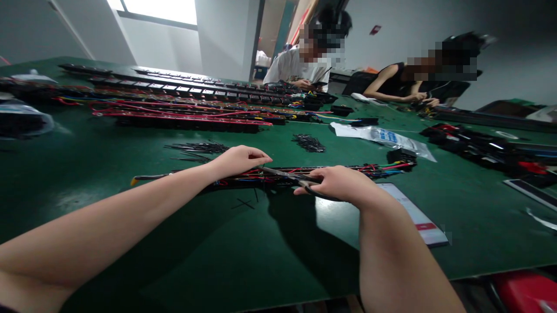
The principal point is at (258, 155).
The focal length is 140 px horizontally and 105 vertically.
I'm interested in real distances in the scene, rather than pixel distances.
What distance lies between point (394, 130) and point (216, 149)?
863mm

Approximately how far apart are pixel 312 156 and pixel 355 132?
324 millimetres

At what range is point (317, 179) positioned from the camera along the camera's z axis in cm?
27.2

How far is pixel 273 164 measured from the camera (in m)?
0.363

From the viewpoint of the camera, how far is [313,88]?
965 millimetres

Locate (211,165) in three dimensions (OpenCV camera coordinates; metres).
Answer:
(-0.078, 0.021, 0.232)

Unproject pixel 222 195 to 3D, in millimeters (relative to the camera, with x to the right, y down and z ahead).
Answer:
(-72, 105, 282)

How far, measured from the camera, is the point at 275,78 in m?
1.084

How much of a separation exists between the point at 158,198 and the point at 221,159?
0.370 ft

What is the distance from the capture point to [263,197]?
0.288 meters

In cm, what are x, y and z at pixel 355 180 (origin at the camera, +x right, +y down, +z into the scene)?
(14.7, 4.9, 21.1)

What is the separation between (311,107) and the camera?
74.5 centimetres

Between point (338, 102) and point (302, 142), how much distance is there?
0.728 meters

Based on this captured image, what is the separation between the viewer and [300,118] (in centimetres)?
61.7

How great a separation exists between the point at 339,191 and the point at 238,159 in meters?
0.176

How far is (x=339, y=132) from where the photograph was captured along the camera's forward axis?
576 mm

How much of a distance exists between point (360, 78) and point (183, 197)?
2.038 metres

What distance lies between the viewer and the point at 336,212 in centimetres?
28.8
